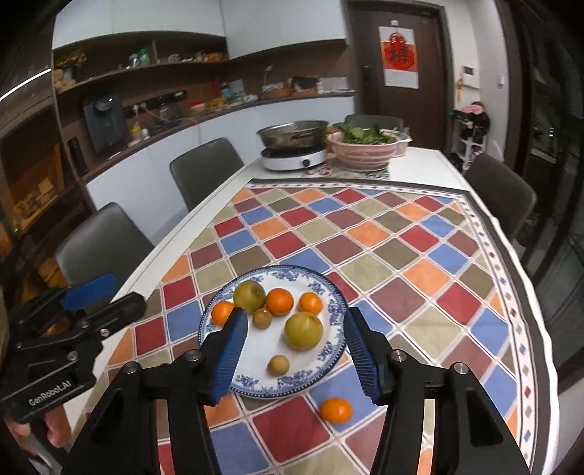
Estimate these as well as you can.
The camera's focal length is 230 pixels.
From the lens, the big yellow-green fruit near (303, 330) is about 0.253 meters away.
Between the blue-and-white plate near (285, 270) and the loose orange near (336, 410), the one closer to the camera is the loose orange.
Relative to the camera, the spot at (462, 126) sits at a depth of 1.357 meters.
